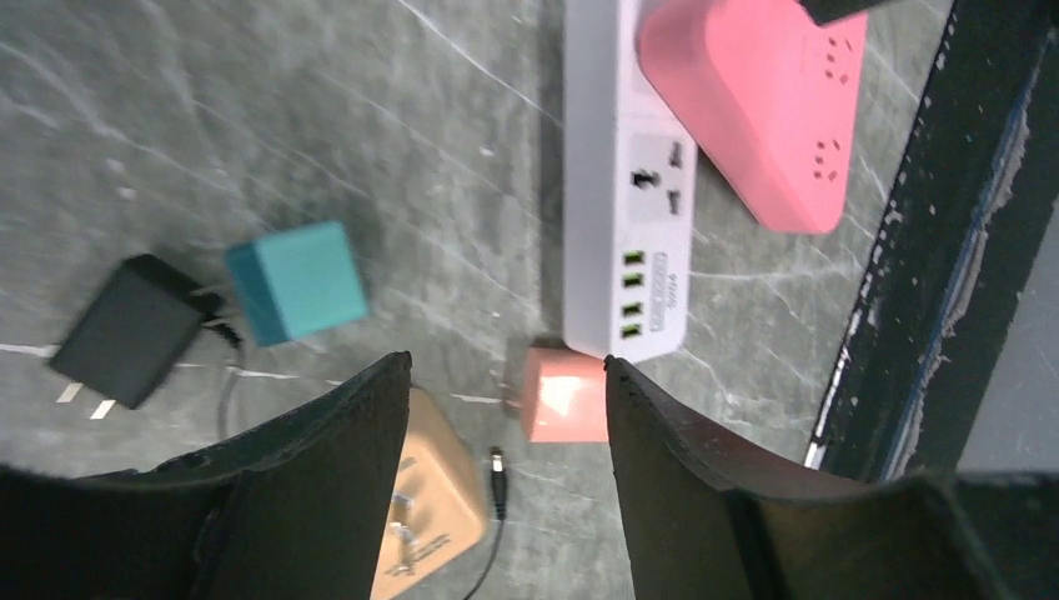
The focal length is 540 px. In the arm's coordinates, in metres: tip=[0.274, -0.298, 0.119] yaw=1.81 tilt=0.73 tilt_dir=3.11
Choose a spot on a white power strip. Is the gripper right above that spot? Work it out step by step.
White power strip: at (627, 140)
Going straight down, the gripper lands at: (463, 298)
Error right in the image ≈ 0.060 m
Error up in the image ≈ 0.068 m
Image right, in the arm's axes = (cos(yaw), sin(yaw)) = (cos(1.81), sin(1.81)) = (-0.237, 0.972)
Image up, in the arm's axes = (-sin(yaw), cos(yaw)) = (-0.972, -0.237)
Move = error right × image right + error up × image up = 0.060 × (-0.237, 0.972) + 0.068 × (-0.972, -0.237) = (-0.080, 0.042) m
Target = tip + move = (0.274, -0.298) + (-0.080, 0.042) = (0.194, -0.256) m
Distance to move = √((-0.080)² + 0.042²) = 0.090 m
Lined up (within 0.02 m)? 0.090 ≥ 0.02, so no
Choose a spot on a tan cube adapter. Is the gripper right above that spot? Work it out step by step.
Tan cube adapter: at (435, 521)
Going straight down, the gripper lands at: (463, 298)
Error right in the image ≈ -0.018 m
Error up in the image ≈ -0.077 m
Image right, in the arm's axes = (cos(yaw), sin(yaw)) = (cos(1.81), sin(1.81)) = (-0.237, 0.972)
Image up, in the arm's axes = (-sin(yaw), cos(yaw)) = (-0.972, -0.237)
Move = error right × image right + error up × image up = -0.018 × (-0.237, 0.972) + (-0.077) × (-0.972, -0.237) = (0.079, 0.001) m
Target = tip + move = (0.274, -0.298) + (0.079, 0.001) = (0.353, -0.297) m
Distance to move = √(0.079² + 0.001²) = 0.079 m
Lined up (within 0.02 m)? 0.079 ≥ 0.02, so no
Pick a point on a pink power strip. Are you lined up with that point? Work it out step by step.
Pink power strip: at (752, 71)
Going straight down, the gripper lands at: (463, 298)
Error right in the image ≈ 0.100 m
Error up in the image ≈ 0.092 m
Image right, in the arm's axes = (cos(yaw), sin(yaw)) = (cos(1.81), sin(1.81)) = (-0.237, 0.972)
Image up, in the arm's axes = (-sin(yaw), cos(yaw)) = (-0.972, -0.237)
Move = error right × image right + error up × image up = 0.100 × (-0.237, 0.972) + 0.092 × (-0.972, -0.237) = (-0.113, 0.075) m
Target = tip + move = (0.274, -0.298) + (-0.113, 0.075) = (0.161, -0.223) m
Distance to move = √((-0.113)² + 0.075²) = 0.136 m
Lined up (within 0.02 m)? 0.136 ≥ 0.02, so no
